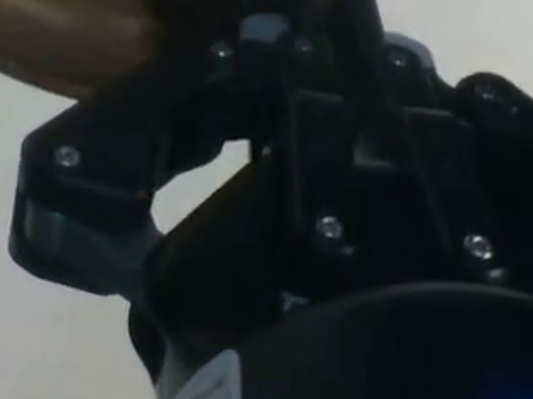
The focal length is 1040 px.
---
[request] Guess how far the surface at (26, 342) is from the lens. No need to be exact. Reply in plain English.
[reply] The distance between the camera and the surface at (26, 342) comes out to 60 cm.
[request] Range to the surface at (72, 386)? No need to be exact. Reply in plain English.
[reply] From where the picture was taken, the surface at (72, 386) is about 65 cm away.
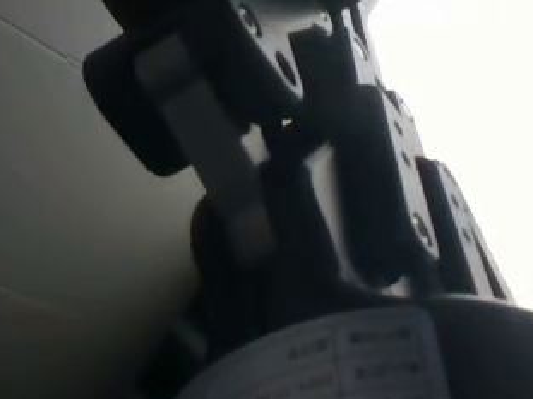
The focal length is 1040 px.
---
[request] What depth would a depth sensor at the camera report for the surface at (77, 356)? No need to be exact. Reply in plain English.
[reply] The depth of the surface at (77, 356) is 192 cm.
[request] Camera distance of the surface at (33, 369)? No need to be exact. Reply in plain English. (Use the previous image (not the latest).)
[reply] The surface at (33, 369) appears at a camera distance of 62 cm.
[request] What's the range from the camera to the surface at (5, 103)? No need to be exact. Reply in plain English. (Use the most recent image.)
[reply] Seen from the camera, the surface at (5, 103) lies at a depth of 158 cm.
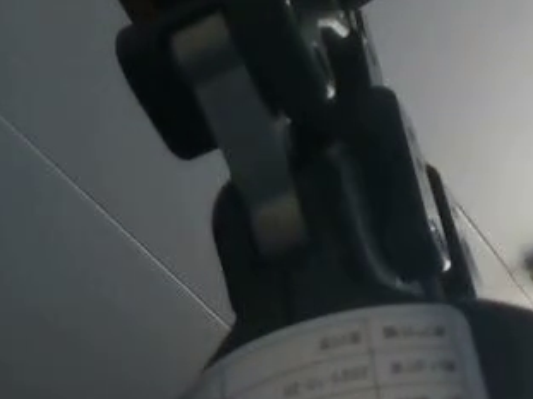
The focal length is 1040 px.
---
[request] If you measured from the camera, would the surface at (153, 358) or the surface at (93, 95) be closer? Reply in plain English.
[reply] Of the surface at (153, 358) and the surface at (93, 95), the camera is closer to the surface at (93, 95).
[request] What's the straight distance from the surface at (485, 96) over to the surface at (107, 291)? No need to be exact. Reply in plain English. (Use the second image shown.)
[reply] The vector from the surface at (485, 96) to the surface at (107, 291) has a length of 75 cm.
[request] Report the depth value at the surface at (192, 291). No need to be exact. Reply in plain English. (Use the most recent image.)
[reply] From the look of it, the surface at (192, 291) is 159 cm from the camera.
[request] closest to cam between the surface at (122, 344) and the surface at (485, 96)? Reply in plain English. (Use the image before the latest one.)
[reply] Comparing how far the surface at (122, 344) and the surface at (485, 96) are from the camera, the nearer is the surface at (485, 96).
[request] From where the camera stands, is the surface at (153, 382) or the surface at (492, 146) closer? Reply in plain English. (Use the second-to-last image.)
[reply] Between the surface at (153, 382) and the surface at (492, 146), the one more in the foreground is the surface at (492, 146).
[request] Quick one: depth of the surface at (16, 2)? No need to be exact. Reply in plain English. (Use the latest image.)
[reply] From where the picture was taken, the surface at (16, 2) is about 127 cm away.
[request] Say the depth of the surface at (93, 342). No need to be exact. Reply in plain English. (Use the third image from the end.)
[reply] The camera is separated from the surface at (93, 342) by 63 cm.
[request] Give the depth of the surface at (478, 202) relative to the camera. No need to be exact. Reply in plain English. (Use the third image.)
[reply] Measured from the camera, the surface at (478, 202) is 162 cm away.
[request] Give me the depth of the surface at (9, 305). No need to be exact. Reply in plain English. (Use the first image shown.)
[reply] The surface at (9, 305) lies at roughly 57 cm from the camera.
